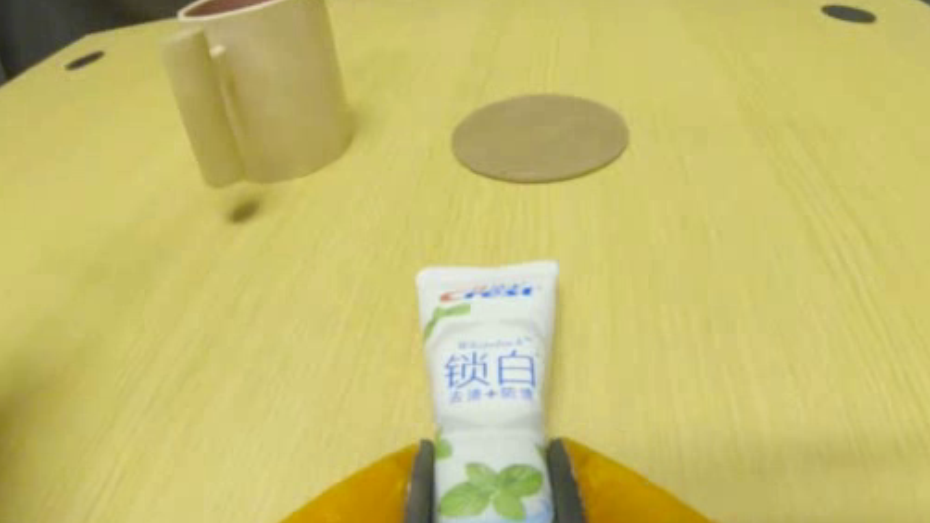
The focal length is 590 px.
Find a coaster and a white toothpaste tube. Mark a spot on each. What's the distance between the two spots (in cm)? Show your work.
Coaster: pixel (540, 138), depth ≈ 31.4 cm
White toothpaste tube: pixel (486, 375), depth ≈ 14.7 cm
Gap across the image ≈ 8.7 cm
Depth gap = 31.4 - 14.7 = 16.7 cm
Distance = √(gap across the image² + depth gap²) = √(8.7² + 16.7²) = 18.8 cm
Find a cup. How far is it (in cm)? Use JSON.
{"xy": [260, 78], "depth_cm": 26.8}
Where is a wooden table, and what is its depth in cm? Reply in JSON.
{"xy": [890, 282], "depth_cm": 19.5}
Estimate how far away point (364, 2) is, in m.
0.612
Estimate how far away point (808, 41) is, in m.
0.422
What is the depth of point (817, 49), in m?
0.406
